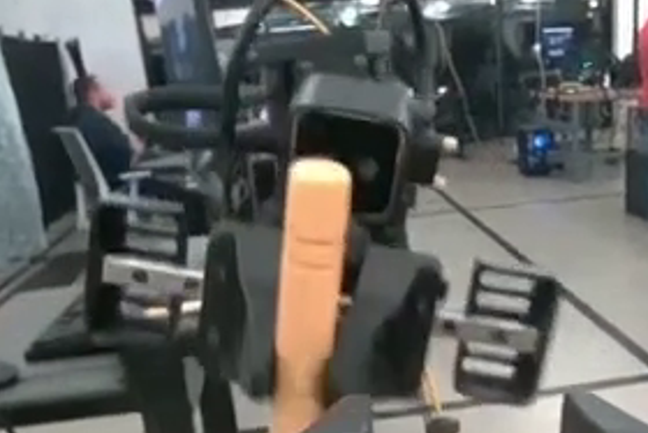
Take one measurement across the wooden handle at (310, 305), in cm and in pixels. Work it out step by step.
Physical size ~ 1.7 cm
Endpoints: (277, 303), (337, 308)
Apparent size = sqrt((337 - 277)**2 + (308 - 303)**2) = 60 px
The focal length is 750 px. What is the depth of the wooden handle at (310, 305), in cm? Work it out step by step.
Distance = focal length * physical size / apparent size = 750 * 1.7 / 60 = 21.2 cm
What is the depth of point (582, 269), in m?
4.497
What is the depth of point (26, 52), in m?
5.233
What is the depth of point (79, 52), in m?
5.664
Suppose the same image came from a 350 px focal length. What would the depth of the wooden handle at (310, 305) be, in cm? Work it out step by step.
Distance = focal length * physical size / apparent size = 350 * 1.7 / 60 = 9.9 cm
